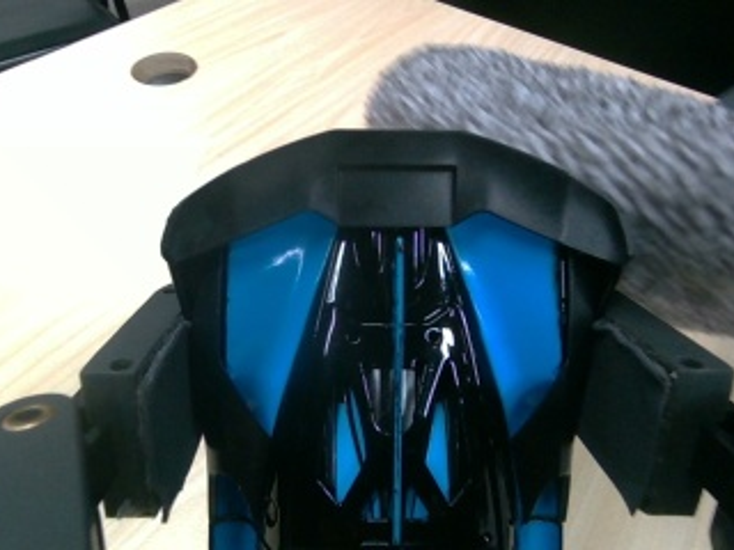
From the viewpoint of this photo, the blue-black toy car at pixel [395, 344] is 3.0 in away.
The spot at [416, 241] has a depth from the camera of 2.9 in.
Of the spot at [262, 457] and the spot at [232, 154], the one farther from the camera is the spot at [232, 154].
Seen from the camera, the spot at [723, 156] lies at a depth of 4.1 in.
